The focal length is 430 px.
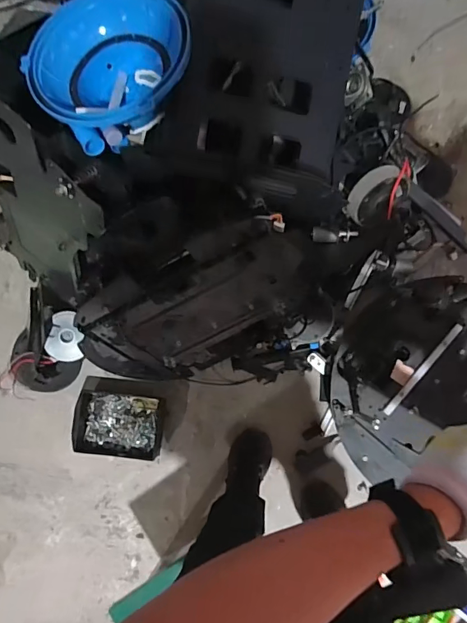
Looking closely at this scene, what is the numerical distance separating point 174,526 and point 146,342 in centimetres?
56.9

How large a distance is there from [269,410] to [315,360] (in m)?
0.195

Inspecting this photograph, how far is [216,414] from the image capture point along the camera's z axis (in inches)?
48.77

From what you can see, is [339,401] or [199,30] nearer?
[199,30]

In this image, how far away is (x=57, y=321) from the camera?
1.101 metres

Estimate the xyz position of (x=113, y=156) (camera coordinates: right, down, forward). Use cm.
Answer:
(-22.1, -28.5, 80.6)

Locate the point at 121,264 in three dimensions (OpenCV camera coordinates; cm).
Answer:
(-21.7, -8.9, 84.4)

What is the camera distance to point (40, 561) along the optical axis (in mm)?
1240

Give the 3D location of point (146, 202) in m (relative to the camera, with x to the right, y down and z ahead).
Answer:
(-0.168, -0.209, 0.838)

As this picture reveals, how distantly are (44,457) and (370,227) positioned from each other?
1099 mm

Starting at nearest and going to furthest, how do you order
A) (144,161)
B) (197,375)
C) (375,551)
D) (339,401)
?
(375,551) → (144,161) → (339,401) → (197,375)

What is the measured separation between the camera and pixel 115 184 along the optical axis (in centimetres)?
83.8

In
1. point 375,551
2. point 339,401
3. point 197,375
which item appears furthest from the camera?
point 197,375

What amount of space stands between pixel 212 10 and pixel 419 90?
758mm

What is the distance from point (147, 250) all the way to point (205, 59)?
1.261 feet

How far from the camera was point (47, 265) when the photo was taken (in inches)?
43.83

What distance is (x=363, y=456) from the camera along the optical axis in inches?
42.39

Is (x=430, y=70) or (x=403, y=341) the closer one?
(x=403, y=341)

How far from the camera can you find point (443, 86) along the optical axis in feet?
4.227

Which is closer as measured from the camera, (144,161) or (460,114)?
(144,161)

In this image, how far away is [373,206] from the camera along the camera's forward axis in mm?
1006

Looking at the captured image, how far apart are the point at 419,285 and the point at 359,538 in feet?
3.096

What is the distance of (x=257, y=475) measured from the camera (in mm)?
1121
